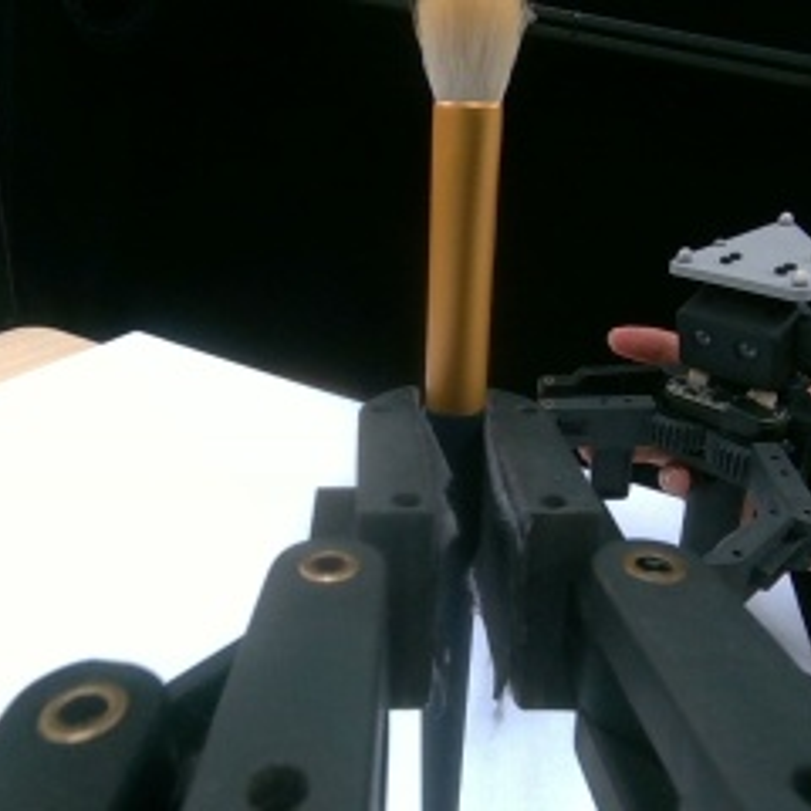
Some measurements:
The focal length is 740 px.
Estimate the camera's range to the gold ferrule seen at [464, 119]. Tell me briefly. Roughly 8.9cm.
Can u tell how long the gold ferrule seen at [464, 119] is
Tell me briefly. 4.1cm or so.
